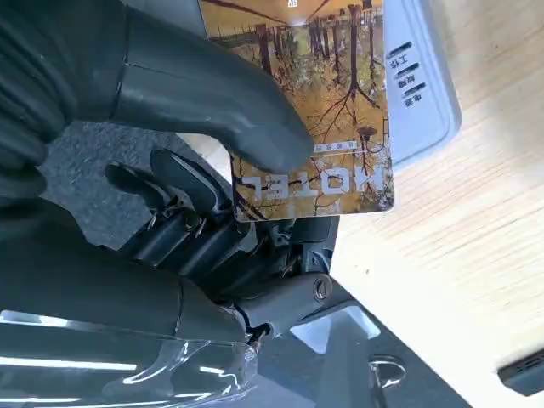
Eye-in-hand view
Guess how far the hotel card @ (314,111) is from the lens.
From the viewpoint of this photo, the hotel card @ (314,111) is 11.5 centimetres away.
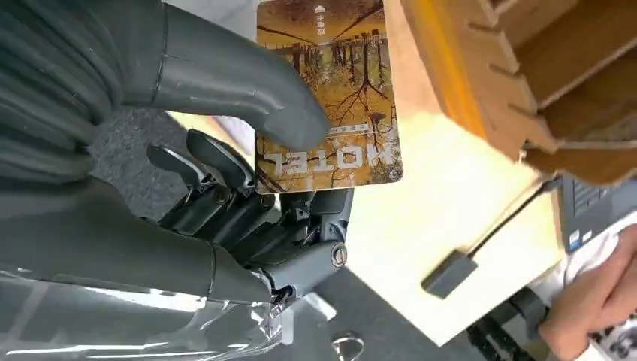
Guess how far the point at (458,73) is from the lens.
From the viewpoint of this photo, the point at (458,73) is 22.9 centimetres away.
